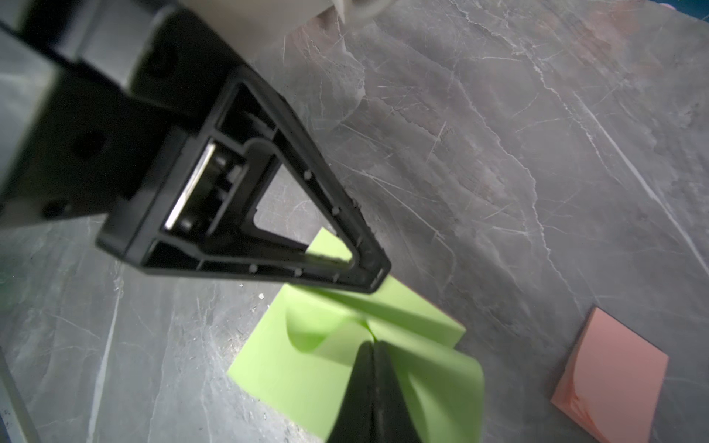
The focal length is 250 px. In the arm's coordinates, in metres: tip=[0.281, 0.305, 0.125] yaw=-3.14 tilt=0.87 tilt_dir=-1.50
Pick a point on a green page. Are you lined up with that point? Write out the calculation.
Green page: at (382, 316)
Going straight down, the gripper lands at: (376, 342)
Error right in the image ≈ 0.006 m
Error up in the image ≈ 0.014 m
Image right, in the arm's axes = (cos(yaw), sin(yaw)) = (cos(-3.14), sin(-3.14)) = (-1.000, -0.002)
Image up, in the arm's axes = (-sin(yaw), cos(yaw)) = (0.002, -1.000)
Move = error right · image right + error up · image up = 0.006 · (-1.000, -0.002) + 0.014 · (0.002, -1.000) = (-0.006, -0.014) m
Target = tip + move = (0.281, 0.305) + (-0.006, -0.014) = (0.275, 0.291) m
Length of the move = √((-0.006)² + (-0.014)²) = 0.015 m
Lined up (within 0.02 m)? 0.015 < 0.02, so yes
